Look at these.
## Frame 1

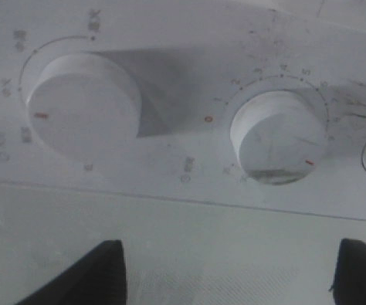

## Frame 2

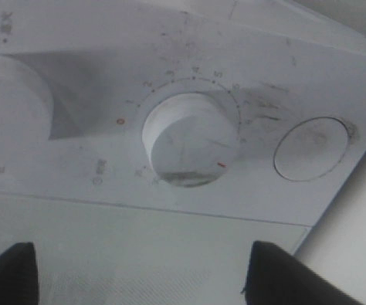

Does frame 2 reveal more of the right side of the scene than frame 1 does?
yes
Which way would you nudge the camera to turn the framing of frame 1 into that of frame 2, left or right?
right
